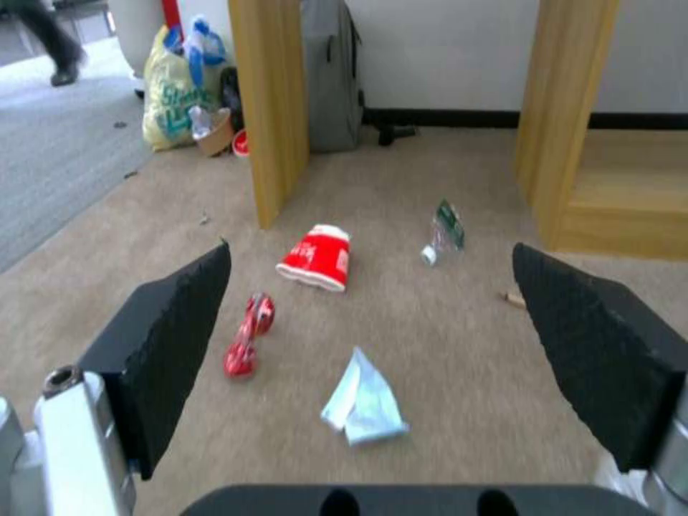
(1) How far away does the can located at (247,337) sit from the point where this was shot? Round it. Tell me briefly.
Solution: Roughly 57 cm.
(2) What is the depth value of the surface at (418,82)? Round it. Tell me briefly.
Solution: The depth is 126 cm.
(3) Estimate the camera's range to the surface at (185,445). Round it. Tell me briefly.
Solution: I'd say 49 cm.
